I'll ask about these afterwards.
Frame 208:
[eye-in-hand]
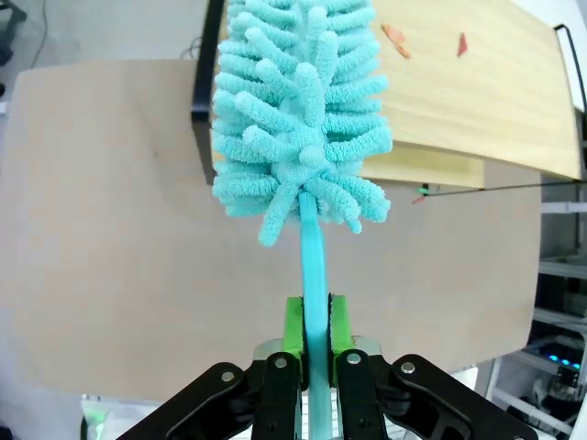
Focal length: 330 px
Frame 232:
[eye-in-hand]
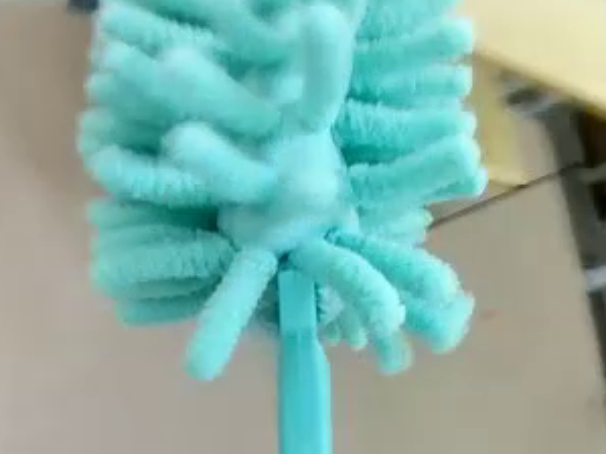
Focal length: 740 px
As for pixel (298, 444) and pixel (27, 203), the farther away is pixel (27, 203).
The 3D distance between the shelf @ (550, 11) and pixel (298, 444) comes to 0.553 meters.
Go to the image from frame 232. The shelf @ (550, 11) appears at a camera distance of 0.589 meters.
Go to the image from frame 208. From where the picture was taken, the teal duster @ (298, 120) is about 0.137 meters away.
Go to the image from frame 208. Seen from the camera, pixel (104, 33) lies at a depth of 1.249 meters.
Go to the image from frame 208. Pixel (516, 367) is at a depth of 1.693 meters.
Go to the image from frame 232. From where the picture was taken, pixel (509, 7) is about 0.538 meters away.
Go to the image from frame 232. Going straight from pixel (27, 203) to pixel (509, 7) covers 0.428 meters.
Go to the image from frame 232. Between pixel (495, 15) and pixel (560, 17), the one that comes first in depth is pixel (495, 15).
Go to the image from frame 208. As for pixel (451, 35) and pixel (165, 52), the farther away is pixel (165, 52).
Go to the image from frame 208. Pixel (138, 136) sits 0.493 meters from the camera.
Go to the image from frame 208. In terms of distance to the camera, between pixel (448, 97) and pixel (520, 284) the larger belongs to pixel (520, 284).
